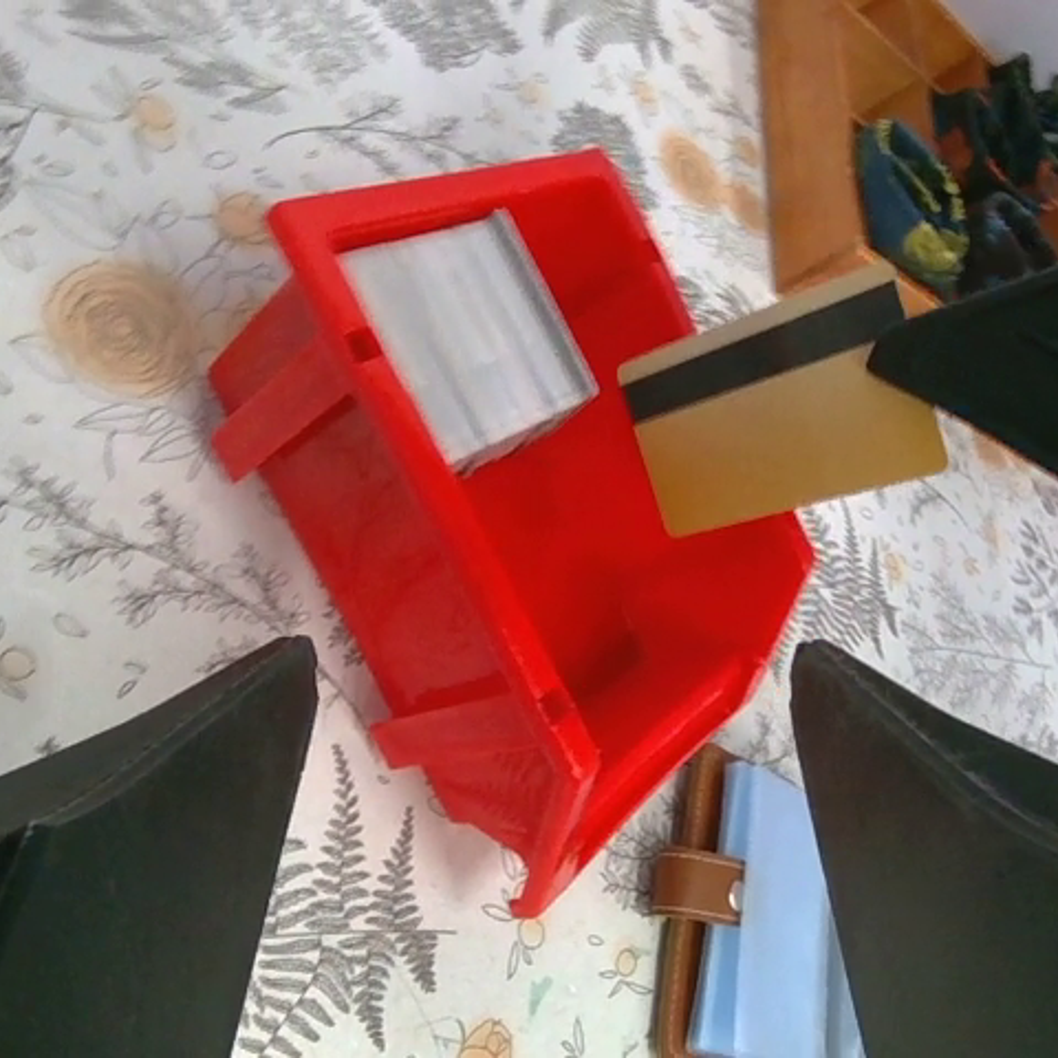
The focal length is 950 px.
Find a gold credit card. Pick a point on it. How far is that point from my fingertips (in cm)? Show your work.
Where the fingertips would meet: pixel (554, 659), depth ~ 14.9 cm
Gold credit card: pixel (774, 430), depth ~ 25.1 cm
Forward = object depth - fingertip depth = 25.1 - 14.9 = 10.2 cm
Right of the fingertips ~ 5.7 cm
Down from the fingertips ~ -4.7 cm
Total distance = sqrt(forward**2 + right**2 + down**2) = sqrt(10.2**2 + 5.7**2 + (-4.7)**2) = 12.6 cm
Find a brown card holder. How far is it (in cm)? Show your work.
Location: (697, 876)
Edge pixels: (651, 897), (736, 906)
Span in pixels = sqrt((736 - 651)**2 + (906 - 897)**2) = 85 px
Physical span ~ 2.9 cm
Distance = focal length * physical span / span in pixels = 950 * 2.9 / 85 = 32.4 cm
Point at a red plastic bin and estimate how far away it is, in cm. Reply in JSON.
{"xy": [567, 633], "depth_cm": 31.9}
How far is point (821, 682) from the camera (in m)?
0.13
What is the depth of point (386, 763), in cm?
26.5
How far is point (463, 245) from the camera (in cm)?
23.4
